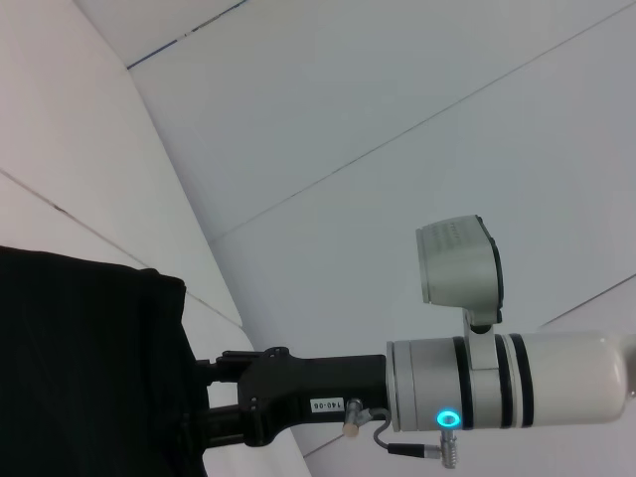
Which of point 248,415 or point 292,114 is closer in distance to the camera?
point 248,415

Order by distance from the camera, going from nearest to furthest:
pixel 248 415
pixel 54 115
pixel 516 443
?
pixel 248 415 < pixel 54 115 < pixel 516 443

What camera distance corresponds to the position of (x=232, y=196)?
984 mm

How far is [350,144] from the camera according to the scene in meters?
0.963

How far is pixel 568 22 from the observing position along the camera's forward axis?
3.084 feet

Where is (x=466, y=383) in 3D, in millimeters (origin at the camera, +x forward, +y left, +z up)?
(367, -94, -85)

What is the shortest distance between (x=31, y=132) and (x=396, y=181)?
0.550m

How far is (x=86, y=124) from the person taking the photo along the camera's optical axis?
2.237 feet

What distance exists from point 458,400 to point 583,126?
2.166ft

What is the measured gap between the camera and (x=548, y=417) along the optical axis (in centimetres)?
35.9

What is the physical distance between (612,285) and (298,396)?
0.590 m

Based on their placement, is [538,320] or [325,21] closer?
[538,320]

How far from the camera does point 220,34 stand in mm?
1080

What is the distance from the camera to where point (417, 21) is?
0.999 metres

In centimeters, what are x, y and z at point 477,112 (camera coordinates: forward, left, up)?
(93.1, -25.4, 19.9)

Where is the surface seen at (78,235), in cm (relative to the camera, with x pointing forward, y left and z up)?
(50.0, 19.1, 0.6)

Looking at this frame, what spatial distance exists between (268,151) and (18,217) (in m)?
0.601

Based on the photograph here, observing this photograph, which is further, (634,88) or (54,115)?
(634,88)

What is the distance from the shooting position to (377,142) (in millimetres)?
954

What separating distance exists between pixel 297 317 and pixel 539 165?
417mm

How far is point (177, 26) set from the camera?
1.071 metres

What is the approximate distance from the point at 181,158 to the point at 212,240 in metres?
0.162

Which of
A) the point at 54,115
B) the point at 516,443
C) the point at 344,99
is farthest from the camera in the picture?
the point at 344,99
